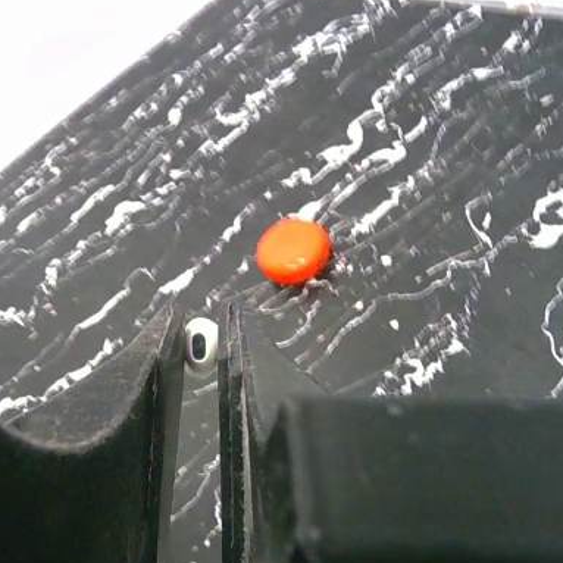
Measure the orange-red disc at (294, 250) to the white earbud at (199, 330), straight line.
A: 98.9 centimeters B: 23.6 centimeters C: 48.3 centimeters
B
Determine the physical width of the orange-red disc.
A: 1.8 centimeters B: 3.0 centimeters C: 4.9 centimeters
C
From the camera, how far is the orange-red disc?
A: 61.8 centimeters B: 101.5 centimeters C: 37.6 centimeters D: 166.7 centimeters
C
